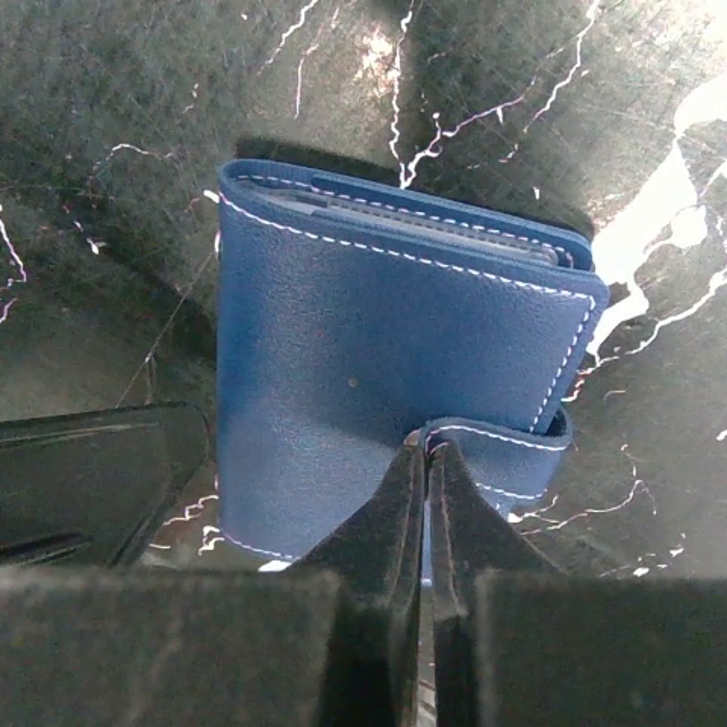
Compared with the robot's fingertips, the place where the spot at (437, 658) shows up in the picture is lower.
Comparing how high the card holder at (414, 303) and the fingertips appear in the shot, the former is higher.
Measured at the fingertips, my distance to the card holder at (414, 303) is 37 mm.
